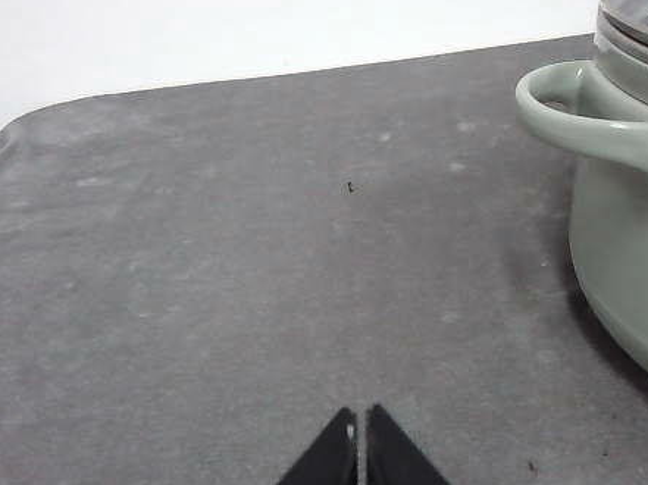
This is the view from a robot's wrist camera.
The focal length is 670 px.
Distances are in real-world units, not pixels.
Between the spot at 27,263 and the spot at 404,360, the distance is 27.0 centimeters.
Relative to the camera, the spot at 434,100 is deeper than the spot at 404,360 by 29.7 centimeters.
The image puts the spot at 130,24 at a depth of 70.8 centimeters.
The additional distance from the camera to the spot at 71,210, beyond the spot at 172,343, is 15.6 centimeters.
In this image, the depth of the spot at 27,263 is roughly 44.7 centimeters.
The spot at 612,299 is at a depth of 25.4 centimeters.
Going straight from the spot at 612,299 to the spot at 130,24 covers 60.1 centimeters.
